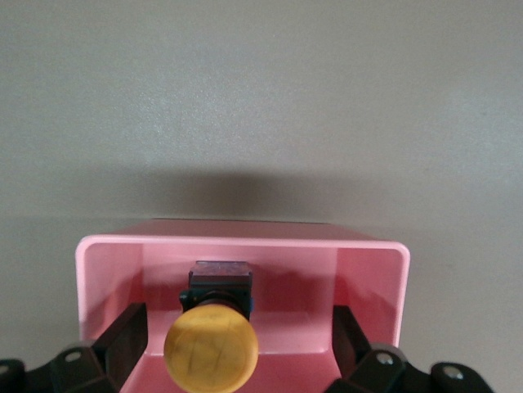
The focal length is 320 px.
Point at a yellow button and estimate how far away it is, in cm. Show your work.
Pixel: (211, 343)
Opposite edges: (164, 348), (257, 348)
Size in the image = 257 - 164 = 93 px
Real size ≈ 3.7 cm
Distance from the camera = focal length · real size / size in the image = 320 · 3.7 / 93 = 12.7 cm
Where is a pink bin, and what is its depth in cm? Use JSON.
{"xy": [311, 268], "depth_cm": 21.6}
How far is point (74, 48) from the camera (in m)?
0.182
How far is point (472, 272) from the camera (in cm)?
23.4
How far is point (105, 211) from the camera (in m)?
0.196
